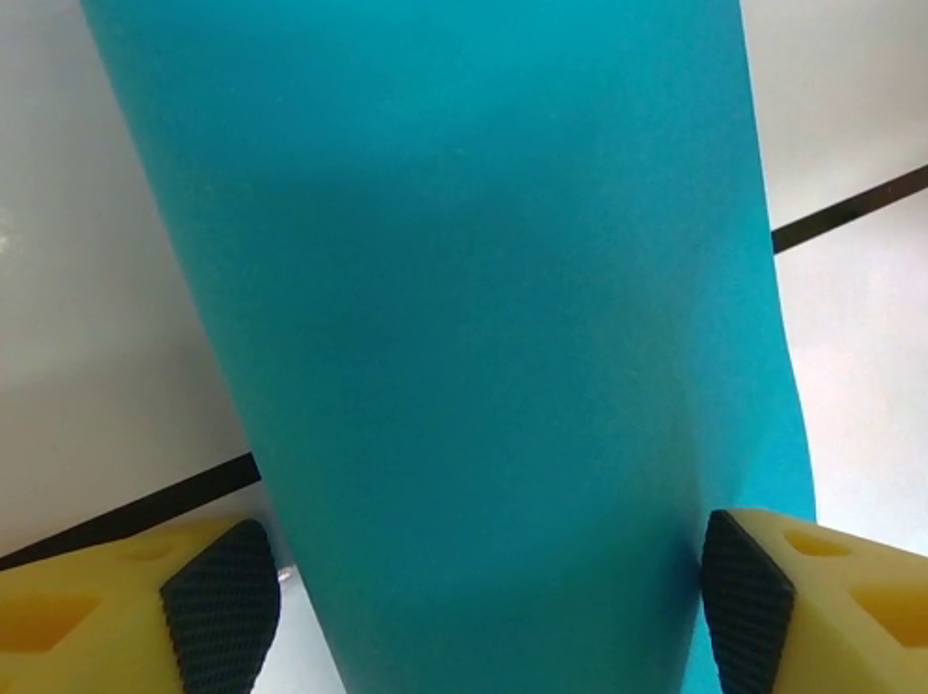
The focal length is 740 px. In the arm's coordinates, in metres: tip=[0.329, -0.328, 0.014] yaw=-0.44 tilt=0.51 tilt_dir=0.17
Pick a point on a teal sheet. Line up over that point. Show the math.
Teal sheet: pixel (424, 62)
Where the gripper would land: (480, 541)
Offset right in the picture ≈ -0.008 m
Offset up in the picture ≈ 0.058 m
Picture right, in the arm's axes = (cos(yaw), sin(yaw)) = (cos(-0.44), sin(-0.44)) = (0.905, -0.426)
Picture up, in the arm's axes = (-sin(yaw), cos(yaw)) = (0.426, 0.905)
Move = offset right × picture right + offset up × picture up = -0.008 × (0.905, -0.426) + 0.058 × (0.426, 0.905) = (0.017, 0.056) m
New position = tip + move = (0.329, -0.328) + (0.017, 0.056) = (0.346, -0.272) m
Distance to move = √(0.017² + 0.056²) = 0.059 m
Lined up before the move (within 0.02 m)? 0.059 ≥ 0.02, so no
